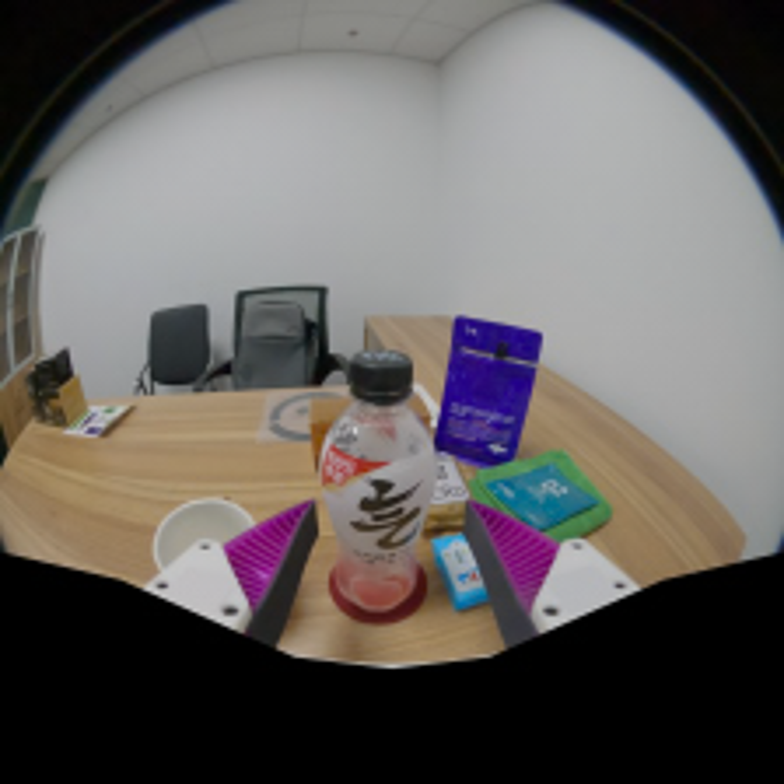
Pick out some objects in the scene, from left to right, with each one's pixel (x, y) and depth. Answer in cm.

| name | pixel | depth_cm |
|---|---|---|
| black chair | [180, 337] | 122.1 |
| white bowl | [218, 519] | 20.6 |
| black chair | [281, 337] | 111.2 |
| brown cardboard box | [323, 411] | 38.2 |
| clear plastic bottle | [379, 463] | 14.4 |
| red round coaster | [414, 600] | 22.0 |
| small blue packet | [453, 554] | 25.3 |
| purple pouch | [491, 372] | 38.8 |
| small blue packet | [544, 498] | 30.1 |
| green cloth pouch | [589, 519] | 27.4 |

